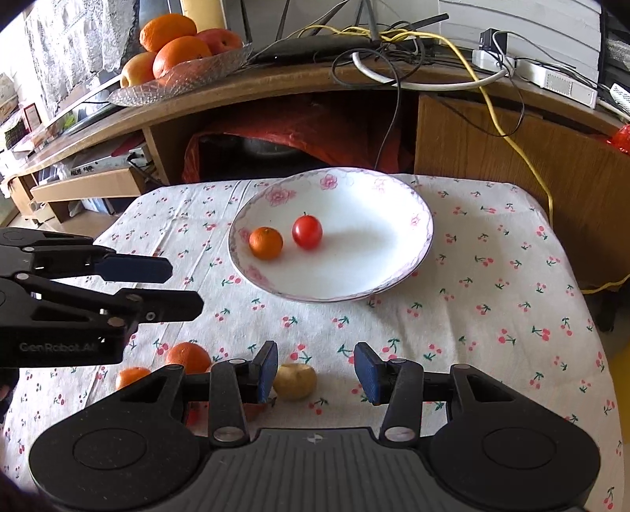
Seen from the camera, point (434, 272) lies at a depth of 230mm.
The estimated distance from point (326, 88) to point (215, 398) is 335mm.
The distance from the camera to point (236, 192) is 337mm.
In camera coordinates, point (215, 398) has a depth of 73mm.
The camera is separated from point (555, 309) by 181mm.
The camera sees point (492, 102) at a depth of 233mm.
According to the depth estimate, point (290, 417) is 170mm from the camera.
